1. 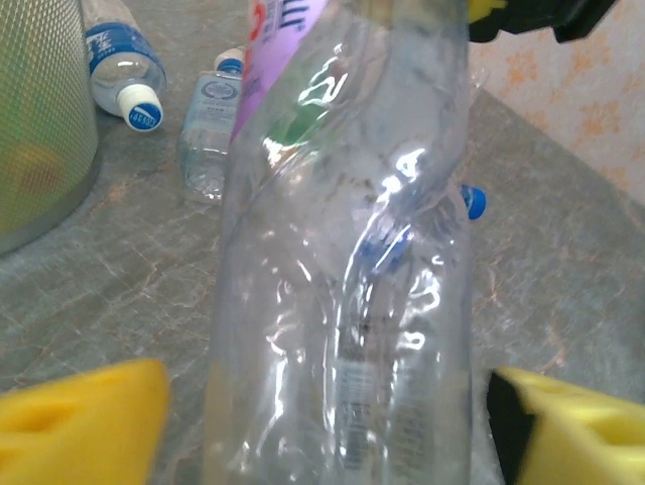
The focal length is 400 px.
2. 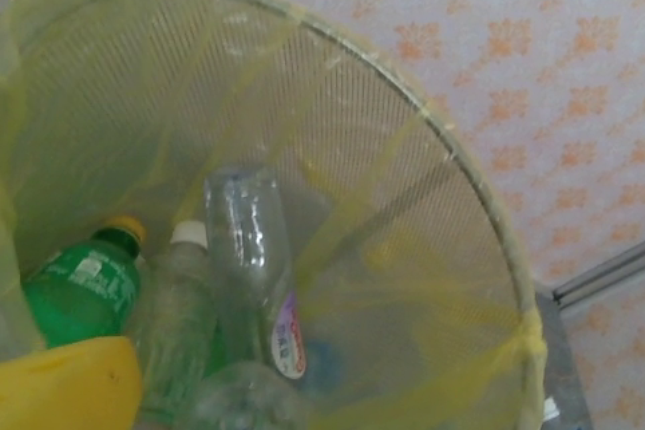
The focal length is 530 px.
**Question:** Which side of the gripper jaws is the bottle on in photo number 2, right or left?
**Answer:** left

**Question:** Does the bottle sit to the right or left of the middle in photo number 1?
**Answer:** left

